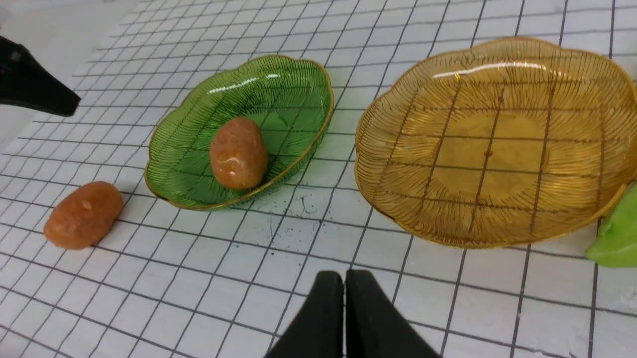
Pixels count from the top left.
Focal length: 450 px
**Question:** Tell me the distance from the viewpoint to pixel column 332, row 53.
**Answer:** The range from the camera to pixel column 332, row 53 is 634 mm.

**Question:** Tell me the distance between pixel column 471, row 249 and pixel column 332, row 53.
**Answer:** The direct distance between pixel column 471, row 249 and pixel column 332, row 53 works out to 368 mm.

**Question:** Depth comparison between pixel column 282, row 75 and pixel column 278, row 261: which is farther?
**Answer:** Of pixel column 282, row 75 and pixel column 278, row 261, the one farther from the camera is pixel column 282, row 75.

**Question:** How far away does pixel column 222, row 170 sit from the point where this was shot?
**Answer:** In this image, the depth of pixel column 222, row 170 is roughly 492 mm.

